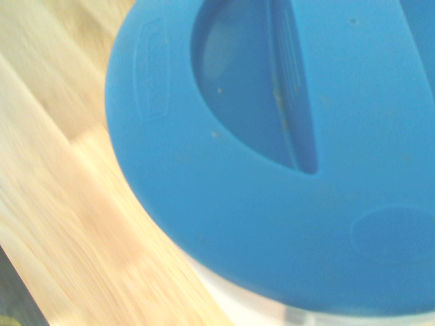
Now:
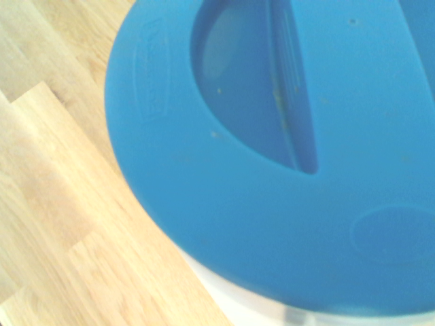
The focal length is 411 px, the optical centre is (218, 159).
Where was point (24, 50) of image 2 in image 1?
[84, 95]
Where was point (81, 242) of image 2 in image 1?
[135, 267]
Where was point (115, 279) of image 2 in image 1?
[167, 301]
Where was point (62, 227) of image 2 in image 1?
[118, 252]
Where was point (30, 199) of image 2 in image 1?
[88, 227]
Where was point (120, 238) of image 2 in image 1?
[171, 262]
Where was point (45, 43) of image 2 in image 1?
[102, 88]
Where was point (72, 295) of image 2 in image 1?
[127, 317]
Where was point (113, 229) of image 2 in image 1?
[164, 255]
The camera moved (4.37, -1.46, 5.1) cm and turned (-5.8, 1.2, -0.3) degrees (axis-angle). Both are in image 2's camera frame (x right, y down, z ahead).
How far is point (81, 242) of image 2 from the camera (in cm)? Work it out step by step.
Same point in image 1: (135, 267)
Lens distortion: small
Corrected for the turn = (135, 267) rotated by (5.8, -1.2, 0.3) degrees = (127, 223)
Disparity in x = 127 − 81 = 46 px
Pixels from centre = 127 − 218 = -91 px
Depth = (focal length × move right − pixels from centre × move ahead) / disparity = (411 × 4.37 − (-91) × 5.1) / 46 = (1796.07 − (-464.1)) / 46 = 2260.17 / 46 = 49.1 cm
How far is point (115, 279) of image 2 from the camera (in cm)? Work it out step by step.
Same point in image 1: (167, 301)
Lens distortion: small
Corrected for the turn = (167, 301) rotated by (5.8, -1.2, 0.3) degrees = (159, 256)
Disparity in x = 159 − 115 = 44 px
Pixels from centre = 159 − 218 = -59 px
Depth = (focal length × move right − pixels from centre × move ahead) / disparity = (411 × 4.37 − (-59) × 5.1) / 44 = (1796.07 − (-300.9)) / 44 = 2096.97 / 44 = 47.7 cm
